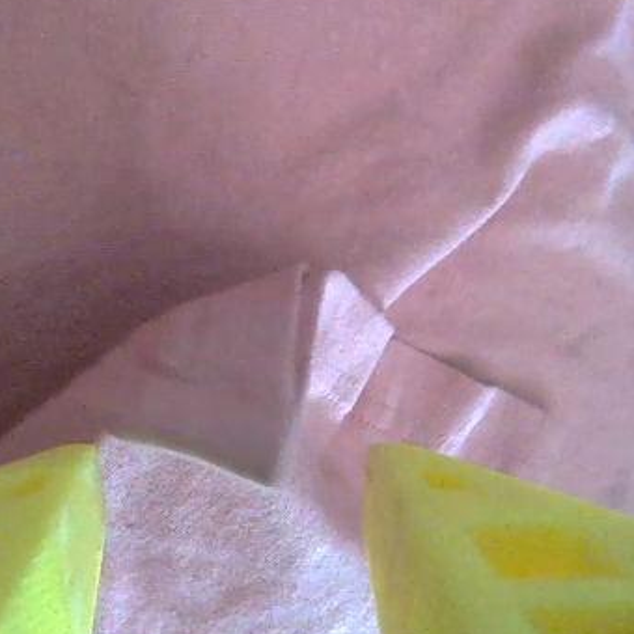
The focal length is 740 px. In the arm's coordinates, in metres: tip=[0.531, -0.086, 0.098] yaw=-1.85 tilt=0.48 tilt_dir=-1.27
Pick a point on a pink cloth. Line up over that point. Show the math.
Pink cloth: at (19, 60)
Spot straight below the gripper: (96, 313)
Gap right in the image ≈ -0.012 m
Gap up in the image ≈ 0.054 m
Image right, in the arm's axes = (cos(yaw), sin(yaw)) = (cos(-1.85), sin(-1.85)) = (-0.276, -0.961)
Image up, in the arm's axes = (-sin(yaw), cos(yaw)) = (0.961, -0.276)
Move = gap right · image right + gap up · image up = -0.012 · (-0.276, -0.961) + 0.054 · (0.961, -0.276) = (0.055, -0.003) m
New position = tip + move = (0.531, -0.086) + (0.055, -0.003) = (0.586, -0.089) m
Distance to move = √(0.055² + (-0.003)²) = 0.055 m
Lined up to begin with (within 0.02 m)? 0.055 ≥ 0.02, so no
